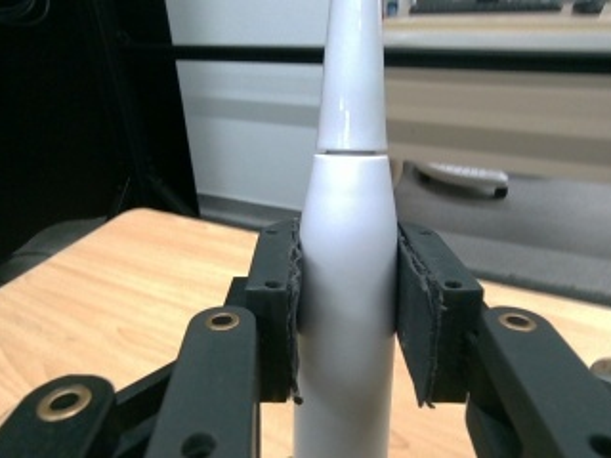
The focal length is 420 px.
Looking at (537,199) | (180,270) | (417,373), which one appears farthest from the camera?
(537,199)

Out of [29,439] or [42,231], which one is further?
[42,231]

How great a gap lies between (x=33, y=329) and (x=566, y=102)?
4.238 ft

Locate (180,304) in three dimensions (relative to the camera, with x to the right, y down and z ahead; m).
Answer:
(-0.117, 0.071, 0.389)

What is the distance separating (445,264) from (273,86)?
4.671 ft

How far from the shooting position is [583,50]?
2.759 feet

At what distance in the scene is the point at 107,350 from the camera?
0.34m

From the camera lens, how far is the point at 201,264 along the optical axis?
44.4 centimetres

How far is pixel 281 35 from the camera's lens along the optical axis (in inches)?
48.05

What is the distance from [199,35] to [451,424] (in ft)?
4.46

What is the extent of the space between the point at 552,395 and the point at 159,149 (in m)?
1.49

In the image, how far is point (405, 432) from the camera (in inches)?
10.67

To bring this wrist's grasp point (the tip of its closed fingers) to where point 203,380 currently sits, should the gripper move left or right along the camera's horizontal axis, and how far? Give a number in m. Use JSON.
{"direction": "left", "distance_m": 0.024}

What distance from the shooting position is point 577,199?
5.842 feet

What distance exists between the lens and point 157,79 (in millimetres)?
1255

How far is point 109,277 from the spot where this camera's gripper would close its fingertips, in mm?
387

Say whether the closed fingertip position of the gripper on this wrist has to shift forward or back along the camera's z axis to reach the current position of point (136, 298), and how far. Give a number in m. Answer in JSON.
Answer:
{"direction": "forward", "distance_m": 0.287}

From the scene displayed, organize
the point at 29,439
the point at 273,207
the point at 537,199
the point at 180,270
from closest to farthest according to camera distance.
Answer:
the point at 29,439, the point at 180,270, the point at 273,207, the point at 537,199

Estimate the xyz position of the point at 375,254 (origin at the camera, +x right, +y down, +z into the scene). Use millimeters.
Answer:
(16, 6, 92)

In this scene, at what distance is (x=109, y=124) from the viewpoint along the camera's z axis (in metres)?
1.34

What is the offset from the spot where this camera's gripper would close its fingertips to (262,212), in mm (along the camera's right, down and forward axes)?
(-181, -71, 1550)

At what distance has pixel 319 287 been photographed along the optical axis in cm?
9.3

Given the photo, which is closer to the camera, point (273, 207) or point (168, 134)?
point (168, 134)

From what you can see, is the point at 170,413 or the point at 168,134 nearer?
the point at 170,413

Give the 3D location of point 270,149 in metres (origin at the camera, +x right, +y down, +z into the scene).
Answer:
(-0.130, -0.293, 1.535)

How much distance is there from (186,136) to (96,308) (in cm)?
105.1

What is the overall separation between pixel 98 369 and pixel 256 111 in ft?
4.17
